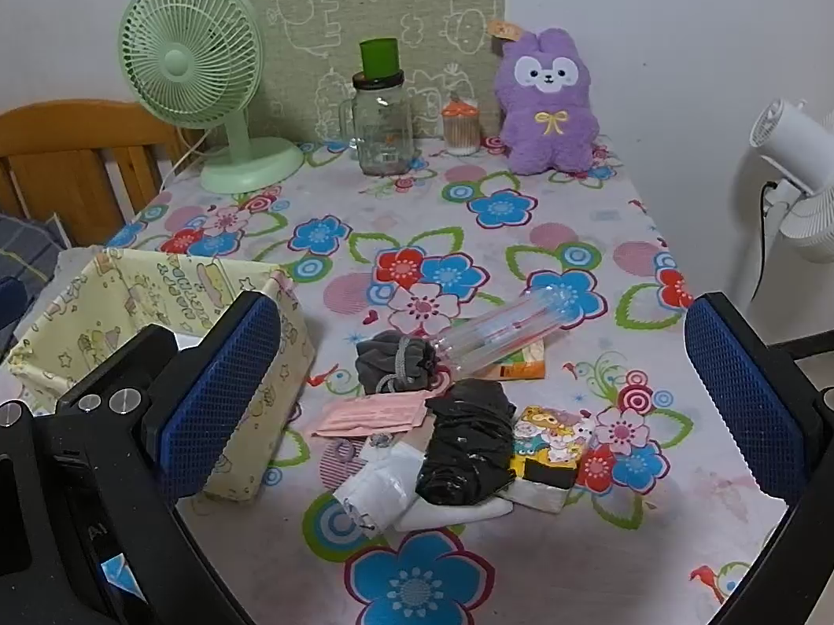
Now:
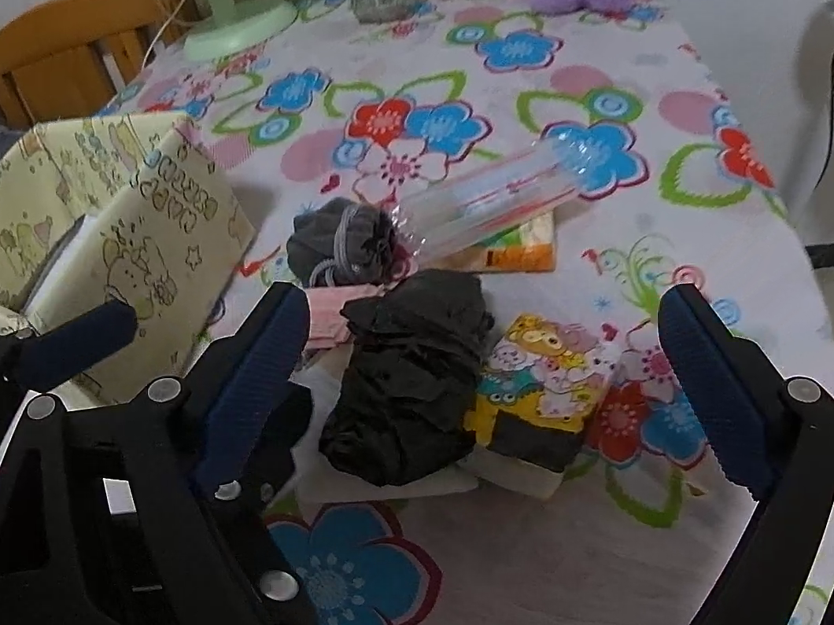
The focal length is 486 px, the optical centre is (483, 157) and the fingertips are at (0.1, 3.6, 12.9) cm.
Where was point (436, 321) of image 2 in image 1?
[484, 408]
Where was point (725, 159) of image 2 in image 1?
[663, 294]
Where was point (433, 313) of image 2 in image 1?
[481, 403]
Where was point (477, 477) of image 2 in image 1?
[513, 502]
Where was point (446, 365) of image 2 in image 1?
[495, 432]
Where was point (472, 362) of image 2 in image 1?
[508, 430]
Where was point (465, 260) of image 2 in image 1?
[485, 373]
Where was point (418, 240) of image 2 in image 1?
[457, 361]
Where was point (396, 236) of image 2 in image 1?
[437, 357]
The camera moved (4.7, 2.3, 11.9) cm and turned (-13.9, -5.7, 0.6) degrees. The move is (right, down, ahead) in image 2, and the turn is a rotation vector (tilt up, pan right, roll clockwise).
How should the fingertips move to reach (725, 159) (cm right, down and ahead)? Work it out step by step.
Same point in image 1: (663, 294)
Lens distortion: too large to triangulate
Depth ≈ 30.6 cm
Right of the camera ≈ 16.8 cm
Down from the camera ≈ 0.1 cm
From the fingertips = (right, down, depth) − fingertips = (16.8, 0.1, 30.6) − (0.1, 3.6, 12.9) = (16.7, -3.5, 17.7) cm
Between the fingers? no
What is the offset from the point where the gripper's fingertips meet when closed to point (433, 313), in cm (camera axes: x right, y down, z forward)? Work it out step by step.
Same point in image 1: (481, 403)
Lens distortion: noticeable, but triangulation still works here
With the camera's turn undone = (481, 403) rotated by (13.9, 5.7, -0.6) degrees = (530, 269)
Parallax in x = 530 − 433 = 97 px
Pixels from centre = 530 − 483 = 47 px
Depth = (focal length × move right − pixels from centre × move ahead) / parallax = (486 × 4.7 − 47 × 11.9) / 97 = (2284.2 − 559.3) / 97 = 1724.9 / 97 = 17.8 cm
Right of the camera ≈ -1.9 cm
Down from the camera ≈ 5.9 cm
From the fingertips = (right, down, depth) − fingertips = (-1.9, 5.9, 17.8) − (0.1, 3.6, 12.9) = (-2.0, 2.3, 4.9) cm
Between the fingers? no
